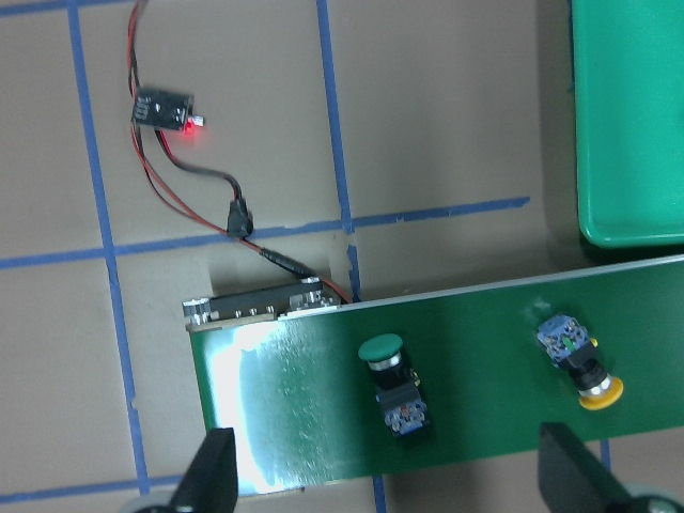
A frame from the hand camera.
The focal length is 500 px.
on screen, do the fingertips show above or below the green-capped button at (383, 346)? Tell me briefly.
In the 2D image, the fingertips are below the green-capped button at (383, 346).
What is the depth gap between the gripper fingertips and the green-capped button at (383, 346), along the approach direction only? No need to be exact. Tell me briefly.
Something like 10 inches.
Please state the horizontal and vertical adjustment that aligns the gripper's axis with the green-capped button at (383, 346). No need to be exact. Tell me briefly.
You'd move 1 inch to the right and 2 inches down.
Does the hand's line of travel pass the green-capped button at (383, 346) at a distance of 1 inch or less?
no
